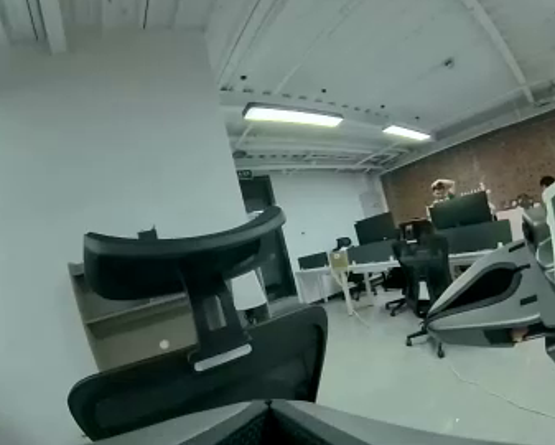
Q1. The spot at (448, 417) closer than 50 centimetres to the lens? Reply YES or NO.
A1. NO

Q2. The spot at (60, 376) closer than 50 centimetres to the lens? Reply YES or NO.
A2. NO

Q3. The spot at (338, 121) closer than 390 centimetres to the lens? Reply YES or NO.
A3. YES

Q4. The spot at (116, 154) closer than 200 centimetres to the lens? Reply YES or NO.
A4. YES

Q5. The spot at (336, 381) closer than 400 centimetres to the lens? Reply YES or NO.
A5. YES

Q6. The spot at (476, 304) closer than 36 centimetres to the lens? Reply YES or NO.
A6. YES

